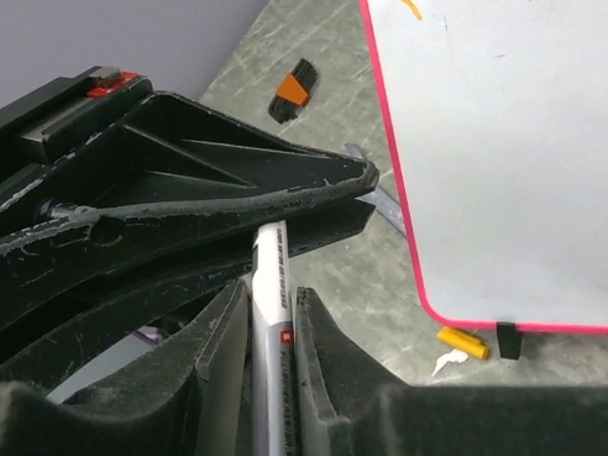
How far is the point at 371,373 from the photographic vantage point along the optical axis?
85mm

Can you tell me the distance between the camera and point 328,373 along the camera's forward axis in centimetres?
8.4

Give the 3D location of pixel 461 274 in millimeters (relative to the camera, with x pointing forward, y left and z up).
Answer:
(406, -118, -35)

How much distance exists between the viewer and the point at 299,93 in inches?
24.76

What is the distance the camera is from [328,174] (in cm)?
16.6

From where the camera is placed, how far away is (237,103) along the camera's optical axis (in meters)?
0.71

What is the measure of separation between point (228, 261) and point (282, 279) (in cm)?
2.9

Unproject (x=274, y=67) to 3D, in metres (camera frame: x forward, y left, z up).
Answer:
(0.679, 0.037, 0.204)

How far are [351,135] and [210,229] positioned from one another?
443mm

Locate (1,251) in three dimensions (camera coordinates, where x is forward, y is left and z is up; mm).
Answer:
(123, 71, -5)

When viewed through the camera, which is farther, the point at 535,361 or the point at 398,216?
the point at 398,216

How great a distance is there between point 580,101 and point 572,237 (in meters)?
0.09

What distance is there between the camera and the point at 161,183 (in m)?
0.17

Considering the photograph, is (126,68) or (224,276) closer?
(224,276)

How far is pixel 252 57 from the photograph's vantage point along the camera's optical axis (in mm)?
714

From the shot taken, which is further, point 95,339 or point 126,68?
point 126,68

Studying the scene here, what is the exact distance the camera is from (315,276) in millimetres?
557

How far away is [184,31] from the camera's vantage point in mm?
725

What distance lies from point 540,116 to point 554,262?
0.10m

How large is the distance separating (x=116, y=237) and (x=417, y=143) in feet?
0.96

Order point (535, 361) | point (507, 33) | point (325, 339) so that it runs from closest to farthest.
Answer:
point (325, 339) → point (507, 33) → point (535, 361)

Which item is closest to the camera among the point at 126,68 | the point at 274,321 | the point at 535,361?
the point at 274,321

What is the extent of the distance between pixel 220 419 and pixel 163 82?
2.370 feet
